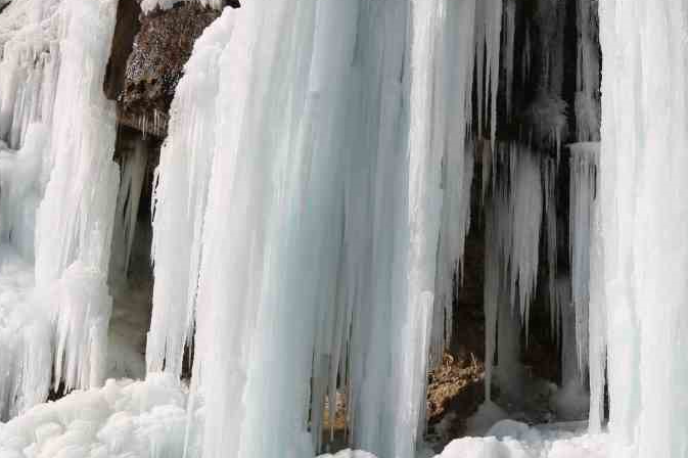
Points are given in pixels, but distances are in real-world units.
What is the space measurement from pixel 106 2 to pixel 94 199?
1602 millimetres

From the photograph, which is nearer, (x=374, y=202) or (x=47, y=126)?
(x=374, y=202)

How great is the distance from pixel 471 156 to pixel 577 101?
95cm

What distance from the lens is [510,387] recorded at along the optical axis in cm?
787

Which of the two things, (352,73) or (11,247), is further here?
(11,247)

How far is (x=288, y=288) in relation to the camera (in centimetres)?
664

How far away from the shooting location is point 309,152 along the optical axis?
678 centimetres

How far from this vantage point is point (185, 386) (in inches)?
289

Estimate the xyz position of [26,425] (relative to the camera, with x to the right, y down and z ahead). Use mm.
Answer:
(-1942, 1198, 7051)

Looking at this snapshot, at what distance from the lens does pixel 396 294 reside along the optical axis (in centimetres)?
675

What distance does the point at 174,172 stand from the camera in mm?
7442

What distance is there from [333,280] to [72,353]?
196 centimetres

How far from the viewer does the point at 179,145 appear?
7.46 metres

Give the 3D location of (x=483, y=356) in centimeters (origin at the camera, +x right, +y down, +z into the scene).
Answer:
(101, 91, 783)

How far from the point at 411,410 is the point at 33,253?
10.7ft

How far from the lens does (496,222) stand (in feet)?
24.9

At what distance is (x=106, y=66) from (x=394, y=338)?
125 inches

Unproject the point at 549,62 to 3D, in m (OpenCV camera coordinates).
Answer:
(1.49, -1.20, 7.67)

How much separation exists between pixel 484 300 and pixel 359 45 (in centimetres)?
210

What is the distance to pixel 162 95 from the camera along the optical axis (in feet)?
25.9

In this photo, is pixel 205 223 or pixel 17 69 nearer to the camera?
pixel 205 223
